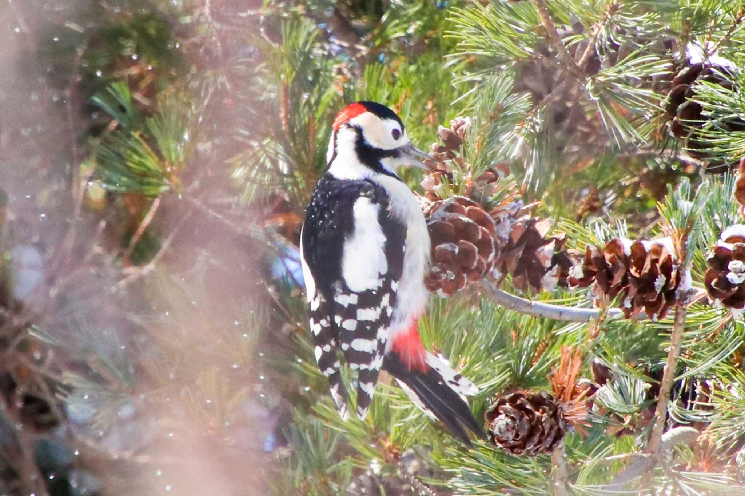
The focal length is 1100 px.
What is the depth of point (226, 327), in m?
0.81
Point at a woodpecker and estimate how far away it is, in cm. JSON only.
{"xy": [375, 270], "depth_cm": 72.1}
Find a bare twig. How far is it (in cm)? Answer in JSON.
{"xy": [668, 378], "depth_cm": 58.3}
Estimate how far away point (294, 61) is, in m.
0.78
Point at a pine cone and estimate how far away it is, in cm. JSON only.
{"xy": [632, 275], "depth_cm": 58.8}
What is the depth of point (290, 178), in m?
0.81
